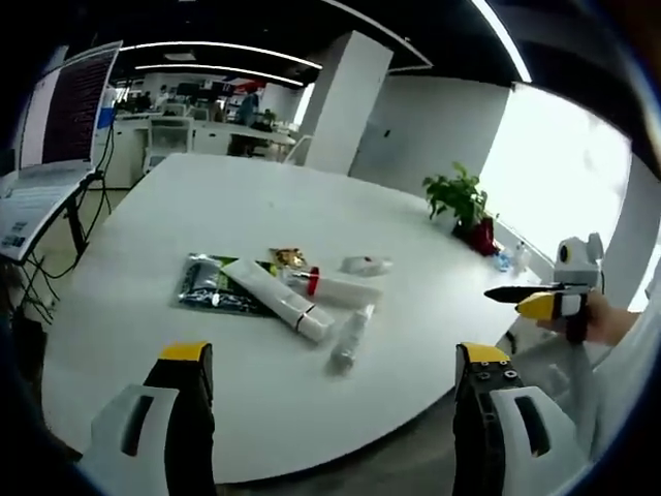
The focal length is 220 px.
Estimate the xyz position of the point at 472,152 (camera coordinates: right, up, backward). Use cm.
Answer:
(168.6, 116.4, -209.6)

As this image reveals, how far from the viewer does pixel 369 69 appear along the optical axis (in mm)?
2286

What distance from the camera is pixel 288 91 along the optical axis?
459.2 cm

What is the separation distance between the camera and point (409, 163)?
2900 millimetres

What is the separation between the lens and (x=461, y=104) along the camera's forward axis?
2087 millimetres

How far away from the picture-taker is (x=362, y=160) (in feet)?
12.136

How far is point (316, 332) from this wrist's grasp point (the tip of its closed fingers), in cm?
15.5

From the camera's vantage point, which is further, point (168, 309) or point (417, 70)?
point (417, 70)

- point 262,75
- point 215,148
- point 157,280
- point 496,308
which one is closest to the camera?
point 157,280

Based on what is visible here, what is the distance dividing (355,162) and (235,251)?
384.2 cm

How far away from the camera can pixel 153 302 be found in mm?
218

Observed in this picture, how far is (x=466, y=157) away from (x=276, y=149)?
291.5 cm

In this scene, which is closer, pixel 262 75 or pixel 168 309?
pixel 168 309

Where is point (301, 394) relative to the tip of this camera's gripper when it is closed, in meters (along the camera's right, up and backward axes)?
(-0.035, -0.115, -0.080)

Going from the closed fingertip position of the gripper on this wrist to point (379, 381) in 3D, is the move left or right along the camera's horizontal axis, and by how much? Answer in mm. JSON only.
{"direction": "right", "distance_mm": 62}

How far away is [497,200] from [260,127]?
3254 mm

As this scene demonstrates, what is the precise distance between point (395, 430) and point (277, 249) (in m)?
0.375

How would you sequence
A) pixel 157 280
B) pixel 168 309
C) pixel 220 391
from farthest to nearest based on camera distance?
pixel 157 280, pixel 168 309, pixel 220 391

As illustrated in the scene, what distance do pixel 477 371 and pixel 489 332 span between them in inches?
19.28

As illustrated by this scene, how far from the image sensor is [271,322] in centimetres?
27.9

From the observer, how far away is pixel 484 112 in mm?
1837

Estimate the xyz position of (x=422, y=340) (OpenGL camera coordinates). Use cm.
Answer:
(15.5, -16.2, -33.6)

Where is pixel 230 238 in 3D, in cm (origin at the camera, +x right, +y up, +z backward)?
(-21.1, 1.9, -40.8)

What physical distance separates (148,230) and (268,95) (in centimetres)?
582.5

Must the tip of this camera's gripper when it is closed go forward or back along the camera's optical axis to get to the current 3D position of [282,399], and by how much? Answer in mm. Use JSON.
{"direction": "forward", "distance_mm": 67}

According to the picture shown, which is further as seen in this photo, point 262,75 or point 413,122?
point 262,75

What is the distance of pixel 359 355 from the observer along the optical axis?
276 millimetres
